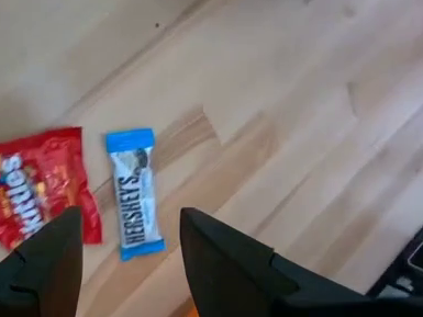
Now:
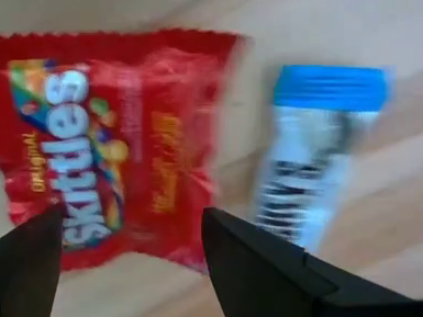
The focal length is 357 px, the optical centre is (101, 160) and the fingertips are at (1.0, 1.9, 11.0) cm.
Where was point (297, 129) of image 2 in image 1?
[121, 161]
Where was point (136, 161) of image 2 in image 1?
[51, 189]
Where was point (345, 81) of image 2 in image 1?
[135, 136]
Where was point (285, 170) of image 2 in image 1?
[123, 181]
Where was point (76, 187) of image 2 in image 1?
[26, 209]
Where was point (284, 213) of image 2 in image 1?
[130, 203]
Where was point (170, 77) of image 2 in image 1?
[57, 149]
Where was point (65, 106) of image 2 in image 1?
[13, 172]
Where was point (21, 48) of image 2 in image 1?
out of view
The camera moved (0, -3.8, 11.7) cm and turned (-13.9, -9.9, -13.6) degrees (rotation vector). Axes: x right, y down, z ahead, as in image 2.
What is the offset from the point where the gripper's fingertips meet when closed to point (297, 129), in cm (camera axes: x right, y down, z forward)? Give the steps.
In image 1: (121, 161)
Lens distortion: small
Without the rotation = (121, 161) rotated by (13.9, 9.9, 13.6) degrees = (195, 85)
Disparity in x = 195 - 297 = -102 px
Pixels from centre = 195 - 101 = 94 px
Depth = (focal length · move right - pixels from centre · move ahead) / disparity = (357 · 0 - 94 · 11.7) / (-102) = (0 - 1099.8) / (-102) = -1099.8 / (-102) = 10.8 cm
Right of the camera = (x - centre x) · depth / focal length = (297 - 101) · 10.8 / 357 = 5.9 cm
Down from the camera = (y - centre y) · depth / focal length = (129 - 160) · 10.8 / 357 = -0.9 cm
From the fingertips = (right, down, depth) - fingertips = (5.9, -0.9, 10.8) - (1.0, 1.9, 11.0) = (4.9, -2.8, -0.2) cm
Is that point where the fingertips would close? no
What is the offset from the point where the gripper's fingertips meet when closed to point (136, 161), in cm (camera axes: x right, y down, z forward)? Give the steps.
In image 1: (51, 189)
Lens distortion: small
Without the rotation = (51, 189) rotated by (13.9, 9.9, 13.6) degrees = (117, 97)
Disparity in y = 97 - 161 = -64 px
Pixels from centre = 97 - 160 = -63 px
Depth = (focal length · move down - pixels from centre · move ahead) / disparity = (357 · (-3.8) - (-63) · 11.7) / (-64) = (-1356.6 - (-737.1)) / (-64) = -619.5 / (-64) = 9.7 cm
Right of the camera = (x - centre x) · depth / focal length = (136 - 101) · 9.7 / 357 = 1.0 cm
Down from the camera = (y - centre y) · depth / focal length = (161 - 160) · 9.7 / 357 = 0.0 cm
From the fingertips = (right, down, depth) - fingertips = (1.0, 0.0, 9.7) - (1.0, 1.9, 11.0) = (0.0, -1.9, -1.3) cm
Is that point where the fingertips would close? no
